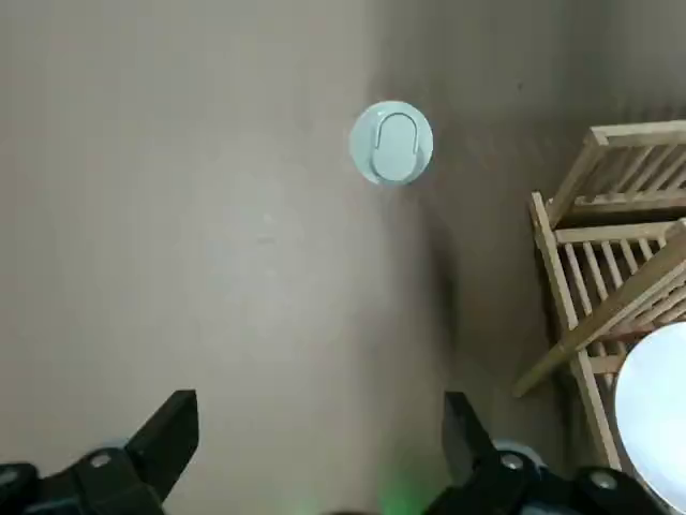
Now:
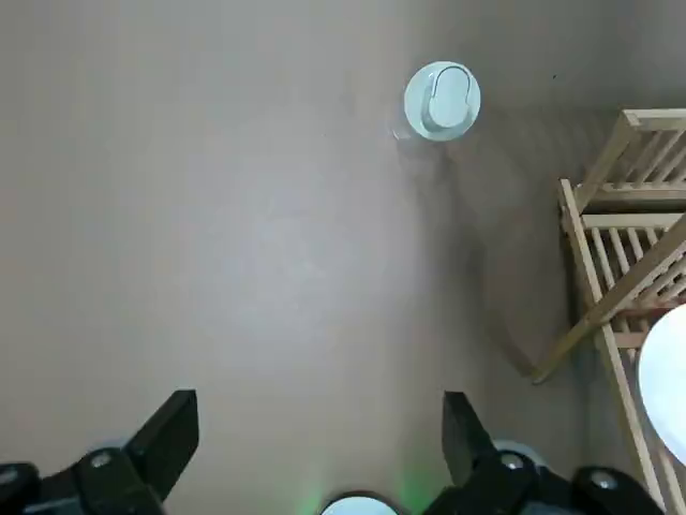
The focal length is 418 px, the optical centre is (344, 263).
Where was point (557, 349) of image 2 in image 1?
[535, 369]
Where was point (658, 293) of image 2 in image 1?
[637, 317]
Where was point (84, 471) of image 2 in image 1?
on the gripper
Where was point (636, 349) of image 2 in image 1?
[613, 374]
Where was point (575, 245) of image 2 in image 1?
[547, 262]
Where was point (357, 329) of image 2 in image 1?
[331, 355]
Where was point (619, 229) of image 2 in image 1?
[593, 243]
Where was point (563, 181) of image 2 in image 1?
[534, 196]
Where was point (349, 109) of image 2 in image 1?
[306, 131]
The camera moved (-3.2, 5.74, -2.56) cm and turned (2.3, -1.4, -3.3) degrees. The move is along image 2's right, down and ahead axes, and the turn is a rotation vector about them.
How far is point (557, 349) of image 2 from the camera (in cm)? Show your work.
In image 1: (535, 369)
Lens distortion: small
Corrected for the turn = (535, 369) rotated by (-2.3, 1.4, 3.3) degrees = (543, 400)
Parallax in y = 400 − 349 = 51 px
Pixels from centre = 400 − 263 = 137 px
Depth = (focal length × move down − pixels from centre × move ahead) / parallax = (418 × 5.74 − 137 × (-2.56)) / 51 = (2399.32 − (-350.72)) / 51 = 2750.04 / 51 = 53.9 cm
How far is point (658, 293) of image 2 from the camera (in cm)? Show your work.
In image 1: (637, 317)
Lens distortion: small
Corrected for the turn = (637, 317) rotated by (-2.3, 1.4, 3.3) degrees = (650, 353)
Parallax in y = 353 − 293 = 60 px
Pixels from centre = 353 − 263 = 90 px
Depth = (focal length × move down − pixels from centre × move ahead) / parallax = (418 × 5.74 − 90 × (-2.56)) / 60 = (2399.32 − (-230.4)) / 60 = 2629.72 / 60 = 43.8 cm
